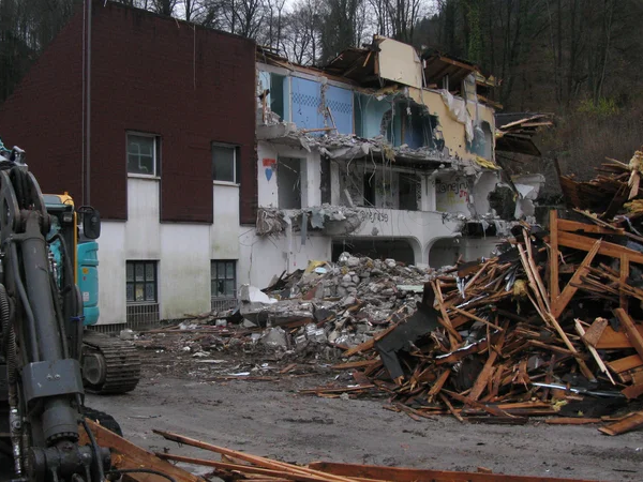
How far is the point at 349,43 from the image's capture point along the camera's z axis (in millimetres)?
47116

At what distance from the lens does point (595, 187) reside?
46.0ft

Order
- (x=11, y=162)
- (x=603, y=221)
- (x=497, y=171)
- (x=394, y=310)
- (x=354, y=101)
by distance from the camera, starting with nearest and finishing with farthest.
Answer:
(x=11, y=162), (x=603, y=221), (x=394, y=310), (x=354, y=101), (x=497, y=171)

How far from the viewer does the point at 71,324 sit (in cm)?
491

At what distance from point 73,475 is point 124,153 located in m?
18.8

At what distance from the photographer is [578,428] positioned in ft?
30.8

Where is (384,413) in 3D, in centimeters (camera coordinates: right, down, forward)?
(94, 258, 1071)

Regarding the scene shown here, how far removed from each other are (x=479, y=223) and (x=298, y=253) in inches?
392

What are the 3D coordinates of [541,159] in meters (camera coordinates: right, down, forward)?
(12.88, -4.80, 42.08)

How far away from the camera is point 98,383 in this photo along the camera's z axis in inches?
457

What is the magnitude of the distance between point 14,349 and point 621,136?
36.4 m

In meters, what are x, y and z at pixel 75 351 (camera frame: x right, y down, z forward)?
(-1.70, 0.77, 4.93)

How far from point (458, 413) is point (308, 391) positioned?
3.00 metres

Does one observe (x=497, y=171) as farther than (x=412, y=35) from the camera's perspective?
No

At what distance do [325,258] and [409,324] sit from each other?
1378cm

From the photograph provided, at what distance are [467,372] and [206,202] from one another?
13.9 meters

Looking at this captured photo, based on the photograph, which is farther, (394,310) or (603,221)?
(394,310)

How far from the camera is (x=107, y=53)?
829 inches

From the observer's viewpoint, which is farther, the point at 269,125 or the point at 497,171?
the point at 497,171

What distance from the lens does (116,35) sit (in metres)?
21.3

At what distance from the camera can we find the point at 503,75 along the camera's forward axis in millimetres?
50010

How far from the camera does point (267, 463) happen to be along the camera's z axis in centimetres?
574

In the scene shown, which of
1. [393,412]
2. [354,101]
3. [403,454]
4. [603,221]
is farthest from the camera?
[354,101]
